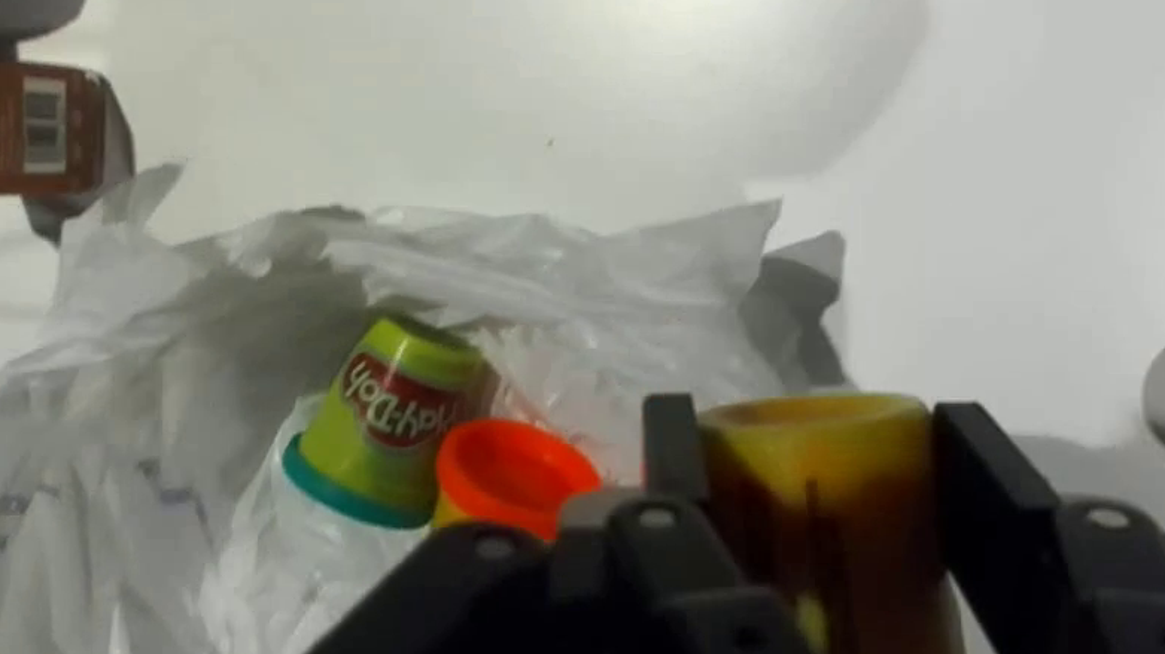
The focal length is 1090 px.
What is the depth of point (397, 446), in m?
0.33
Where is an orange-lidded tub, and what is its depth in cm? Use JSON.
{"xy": [519, 472], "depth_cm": 32.9}
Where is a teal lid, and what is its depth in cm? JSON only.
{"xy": [347, 495], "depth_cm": 32.3}
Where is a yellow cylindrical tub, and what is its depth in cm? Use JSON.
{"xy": [839, 553], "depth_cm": 14.7}
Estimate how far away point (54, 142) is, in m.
0.36
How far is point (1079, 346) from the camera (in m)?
0.30
